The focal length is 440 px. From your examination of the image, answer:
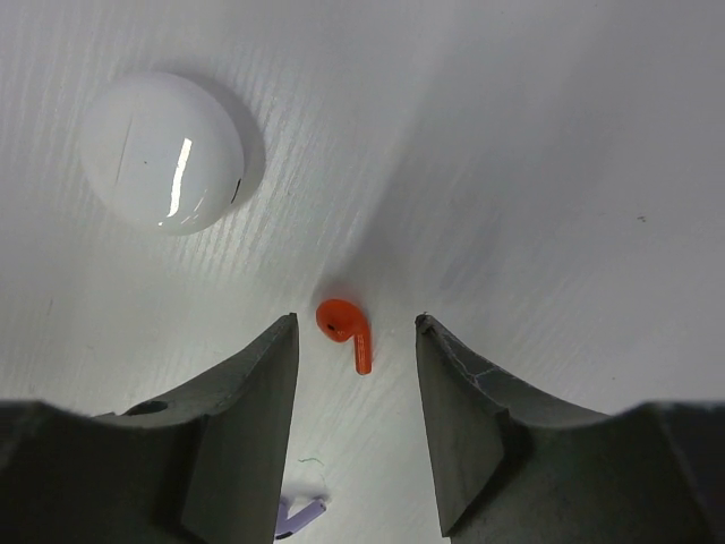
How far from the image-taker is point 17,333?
17.8cm

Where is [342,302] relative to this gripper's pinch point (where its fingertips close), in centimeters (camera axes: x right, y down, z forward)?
(-0.5, -0.7, 0.8)

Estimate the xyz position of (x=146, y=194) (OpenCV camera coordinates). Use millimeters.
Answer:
(-65, -24, 132)

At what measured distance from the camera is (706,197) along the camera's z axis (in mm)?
137

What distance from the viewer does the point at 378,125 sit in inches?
5.44

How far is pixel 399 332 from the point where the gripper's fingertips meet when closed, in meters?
0.021

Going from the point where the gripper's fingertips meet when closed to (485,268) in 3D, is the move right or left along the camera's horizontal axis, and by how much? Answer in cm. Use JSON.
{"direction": "right", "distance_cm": 4.4}

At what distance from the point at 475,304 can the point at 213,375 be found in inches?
3.80

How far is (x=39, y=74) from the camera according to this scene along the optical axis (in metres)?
0.141

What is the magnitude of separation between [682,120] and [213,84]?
0.469 ft

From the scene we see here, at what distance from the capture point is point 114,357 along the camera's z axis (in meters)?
0.178

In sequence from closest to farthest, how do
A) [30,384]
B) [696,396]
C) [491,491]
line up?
[491,491], [696,396], [30,384]

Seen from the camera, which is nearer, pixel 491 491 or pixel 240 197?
pixel 491 491

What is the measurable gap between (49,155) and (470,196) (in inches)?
5.68

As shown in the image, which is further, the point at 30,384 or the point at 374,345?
the point at 30,384

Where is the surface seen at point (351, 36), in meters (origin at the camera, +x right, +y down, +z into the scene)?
(-0.003, -0.070, 0.130)

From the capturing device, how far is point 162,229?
0.139 m

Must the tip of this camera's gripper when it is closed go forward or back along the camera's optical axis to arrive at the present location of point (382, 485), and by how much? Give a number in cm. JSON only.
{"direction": "forward", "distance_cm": 4.1}

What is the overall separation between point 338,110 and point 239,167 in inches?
1.40

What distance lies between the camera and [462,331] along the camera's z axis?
161 millimetres

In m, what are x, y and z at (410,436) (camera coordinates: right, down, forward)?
(0.020, 0.067, 0.180)

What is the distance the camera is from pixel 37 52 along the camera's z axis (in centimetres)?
13.9

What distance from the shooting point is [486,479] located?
0.065 m

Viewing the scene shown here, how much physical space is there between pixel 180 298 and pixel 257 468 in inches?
3.87

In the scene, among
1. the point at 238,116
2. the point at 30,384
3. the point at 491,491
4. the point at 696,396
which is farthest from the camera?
the point at 30,384

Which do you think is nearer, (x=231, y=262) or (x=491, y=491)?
(x=491, y=491)
